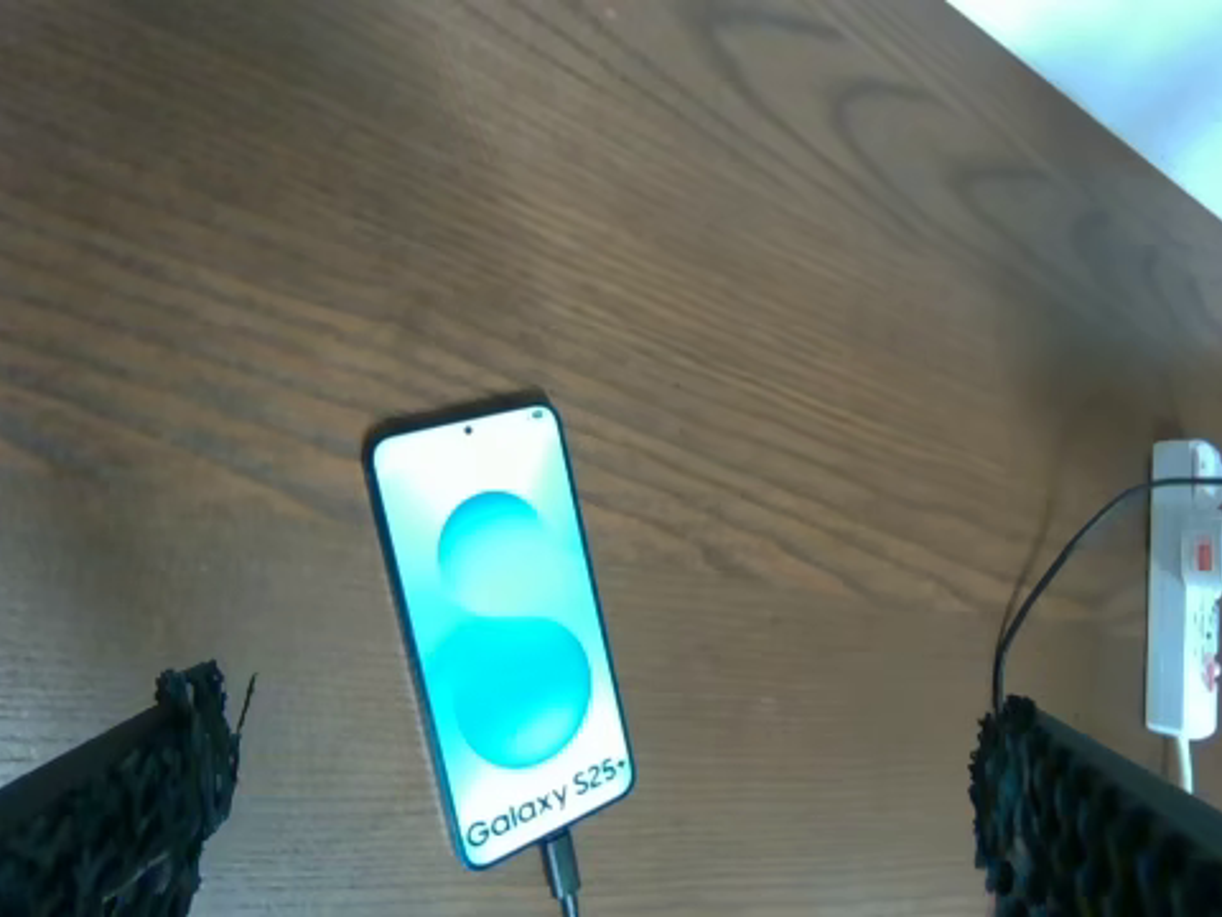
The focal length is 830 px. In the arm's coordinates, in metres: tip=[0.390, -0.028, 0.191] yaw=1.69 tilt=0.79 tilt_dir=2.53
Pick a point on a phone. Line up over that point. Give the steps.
Phone: pixel (472, 482)
Spot straight below the gripper: (247, 620)
Offset right in the picture ≈ 0.071 m
Offset up in the picture ≈ 0.046 m
Picture right, in the arm's axes = (cos(yaw), sin(yaw)) = (cos(1.69), sin(1.69)) = (-0.119, 0.993)
Picture up, in the arm's axes = (-sin(yaw), cos(yaw)) = (-0.993, -0.119)
Move = offset right × picture right + offset up × picture up = 0.071 × (-0.119, 0.993) + 0.046 × (-0.993, -0.119) = (-0.054, 0.065) m
Target = tip + move = (0.390, -0.028) + (-0.054, 0.065) = (0.336, 0.037) m
Length of the move = √((-0.054)² + 0.065²) = 0.085 m
Already lined up (within 0.02 m)? 0.085 ≥ 0.02, so no
